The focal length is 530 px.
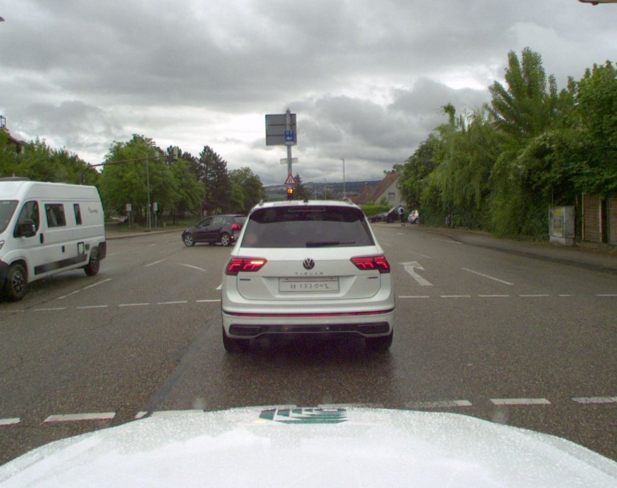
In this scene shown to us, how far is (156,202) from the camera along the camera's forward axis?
60.8m

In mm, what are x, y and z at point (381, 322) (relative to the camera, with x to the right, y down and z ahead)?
(680, 719, 5080)

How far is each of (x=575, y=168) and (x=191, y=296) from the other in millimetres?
13806

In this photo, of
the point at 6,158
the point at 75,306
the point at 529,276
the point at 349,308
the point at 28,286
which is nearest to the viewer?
the point at 349,308

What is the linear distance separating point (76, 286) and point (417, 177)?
37.7 meters

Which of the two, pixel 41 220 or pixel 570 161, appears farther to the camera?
pixel 570 161

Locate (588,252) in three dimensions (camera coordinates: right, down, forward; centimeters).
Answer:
(852, 23, 1648)

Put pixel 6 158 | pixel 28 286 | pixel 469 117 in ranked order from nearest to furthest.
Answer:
pixel 28 286
pixel 469 117
pixel 6 158

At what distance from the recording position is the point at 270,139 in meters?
34.0

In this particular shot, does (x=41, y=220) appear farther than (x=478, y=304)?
Yes

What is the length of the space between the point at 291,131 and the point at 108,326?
2765 cm

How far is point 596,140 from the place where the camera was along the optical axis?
58.2ft

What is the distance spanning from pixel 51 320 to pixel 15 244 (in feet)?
11.5

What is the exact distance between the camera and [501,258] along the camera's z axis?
16.4 metres

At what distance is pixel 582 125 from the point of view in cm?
2101

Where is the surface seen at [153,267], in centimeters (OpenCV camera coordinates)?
(-457, 65, 1562)

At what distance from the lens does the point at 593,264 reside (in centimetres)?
1422

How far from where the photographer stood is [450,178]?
104 ft

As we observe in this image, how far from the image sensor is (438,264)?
14.3 metres

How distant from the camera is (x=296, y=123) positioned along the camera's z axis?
111 ft

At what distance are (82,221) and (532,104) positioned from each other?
17.3 meters

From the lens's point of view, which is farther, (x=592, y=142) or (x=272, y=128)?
(x=272, y=128)

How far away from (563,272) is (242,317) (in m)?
10.3
